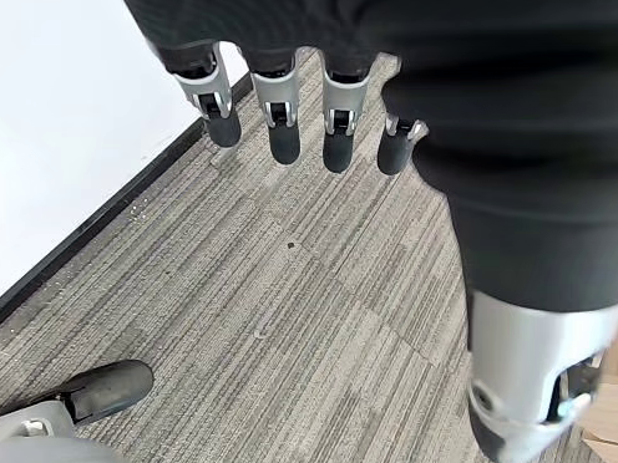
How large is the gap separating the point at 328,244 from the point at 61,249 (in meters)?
0.443

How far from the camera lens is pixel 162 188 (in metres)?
0.647

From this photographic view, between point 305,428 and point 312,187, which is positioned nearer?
point 305,428

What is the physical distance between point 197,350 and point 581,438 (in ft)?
3.376

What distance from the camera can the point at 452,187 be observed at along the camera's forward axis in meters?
0.068

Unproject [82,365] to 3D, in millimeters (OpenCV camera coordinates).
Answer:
(-317, 188, 537)

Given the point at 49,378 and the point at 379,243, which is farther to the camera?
the point at 379,243

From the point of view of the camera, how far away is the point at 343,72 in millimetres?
141

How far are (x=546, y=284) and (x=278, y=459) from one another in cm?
67.2

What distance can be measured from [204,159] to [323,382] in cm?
44.9

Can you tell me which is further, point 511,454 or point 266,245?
point 266,245

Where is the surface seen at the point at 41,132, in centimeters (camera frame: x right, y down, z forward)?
(-30.5, -11.2, 45.8)

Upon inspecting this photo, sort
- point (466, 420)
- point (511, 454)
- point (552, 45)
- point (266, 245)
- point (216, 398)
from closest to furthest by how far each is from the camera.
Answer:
1. point (552, 45)
2. point (511, 454)
3. point (216, 398)
4. point (266, 245)
5. point (466, 420)

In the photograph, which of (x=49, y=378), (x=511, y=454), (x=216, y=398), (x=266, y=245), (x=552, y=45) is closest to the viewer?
(x=552, y=45)

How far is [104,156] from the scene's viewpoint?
0.549 metres

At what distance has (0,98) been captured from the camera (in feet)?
1.334

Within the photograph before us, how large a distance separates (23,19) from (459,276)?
0.887m

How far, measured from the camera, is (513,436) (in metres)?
0.082

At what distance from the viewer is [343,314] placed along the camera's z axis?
74.5 cm

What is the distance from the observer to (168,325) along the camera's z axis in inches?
23.52

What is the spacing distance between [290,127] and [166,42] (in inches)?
3.40

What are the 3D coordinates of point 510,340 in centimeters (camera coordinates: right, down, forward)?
(3.9, 2.1, 7.5)

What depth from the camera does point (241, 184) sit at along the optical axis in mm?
711
